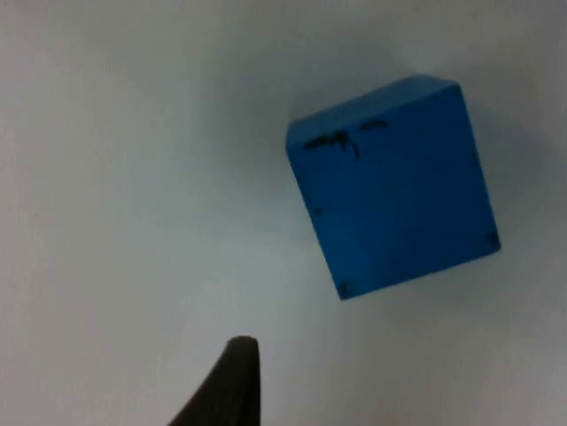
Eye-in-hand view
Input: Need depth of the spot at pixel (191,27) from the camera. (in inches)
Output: 7.3 inches
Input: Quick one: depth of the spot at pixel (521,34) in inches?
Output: 7.2 inches
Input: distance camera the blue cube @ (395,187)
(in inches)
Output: 5.9 inches
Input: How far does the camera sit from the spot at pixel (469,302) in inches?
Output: 8.5 inches
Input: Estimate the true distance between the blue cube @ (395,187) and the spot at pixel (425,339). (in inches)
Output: 3.7 inches
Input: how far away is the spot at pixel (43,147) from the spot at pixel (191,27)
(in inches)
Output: 2.8 inches
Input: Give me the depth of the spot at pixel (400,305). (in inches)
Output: 8.6 inches
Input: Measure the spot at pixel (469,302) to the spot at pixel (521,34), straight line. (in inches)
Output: 4.0 inches
